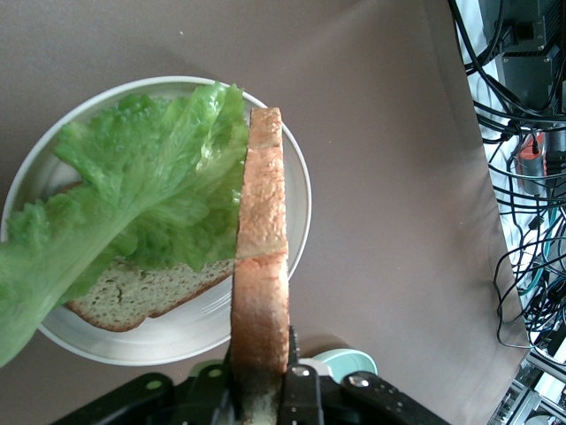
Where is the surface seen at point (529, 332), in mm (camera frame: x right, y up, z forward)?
(714, -341, 996)

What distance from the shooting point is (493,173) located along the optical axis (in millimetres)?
526

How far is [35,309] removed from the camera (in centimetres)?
15.4

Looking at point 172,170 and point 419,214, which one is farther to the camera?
point 419,214

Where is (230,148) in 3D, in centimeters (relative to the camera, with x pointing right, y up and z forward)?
(-3.4, 4.1, 20.8)

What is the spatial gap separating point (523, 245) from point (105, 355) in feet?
2.485

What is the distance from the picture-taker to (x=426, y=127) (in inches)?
15.30

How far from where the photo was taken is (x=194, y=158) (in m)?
0.197

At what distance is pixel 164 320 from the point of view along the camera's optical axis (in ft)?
0.855

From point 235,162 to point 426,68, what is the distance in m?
0.260

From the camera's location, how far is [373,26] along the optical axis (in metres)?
0.297

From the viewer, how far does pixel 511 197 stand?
584 mm

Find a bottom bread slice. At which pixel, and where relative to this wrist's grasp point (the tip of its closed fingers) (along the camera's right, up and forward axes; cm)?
[133, 297], offset (-8.9, 0.9, 5.9)

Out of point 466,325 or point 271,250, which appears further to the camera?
point 466,325

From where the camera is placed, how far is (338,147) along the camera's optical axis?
32.0 centimetres

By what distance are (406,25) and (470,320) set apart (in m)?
0.592

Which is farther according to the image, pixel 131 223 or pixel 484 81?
pixel 484 81

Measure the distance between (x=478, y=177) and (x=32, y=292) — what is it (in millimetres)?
536
